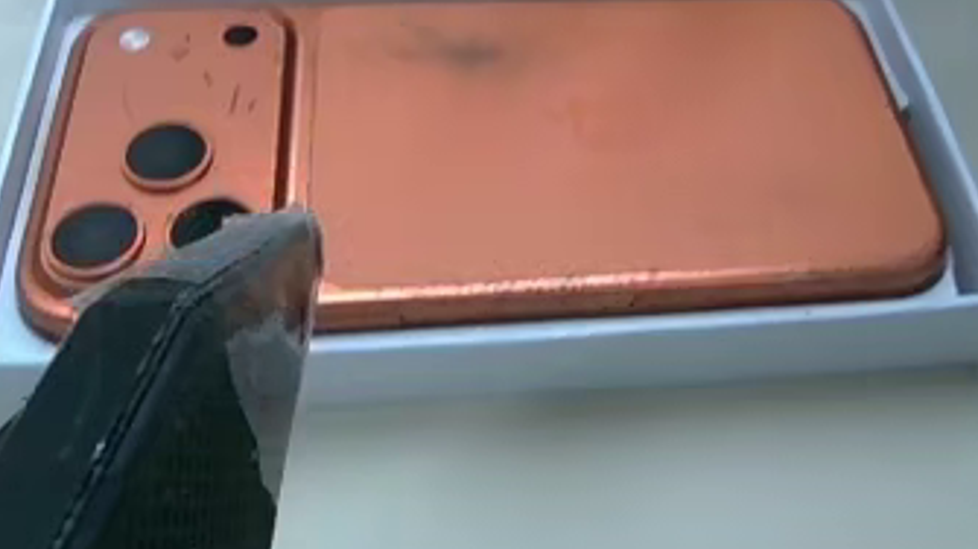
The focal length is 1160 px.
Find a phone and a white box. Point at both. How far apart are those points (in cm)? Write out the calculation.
Phone: at (634, 153), depth ≈ 21.7 cm
White box: at (947, 325), depth ≈ 20.1 cm
Gap in the image plane ≈ 6.2 cm
Depth gap = 21.7 − 20.1 = 1.6 cm
Distance = √(gap in the image plane² + depth gap²) = √(6.2² + 1.6²) = 6.4 cm
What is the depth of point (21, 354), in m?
0.188
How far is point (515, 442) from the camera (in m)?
0.190
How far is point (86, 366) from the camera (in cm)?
6.9
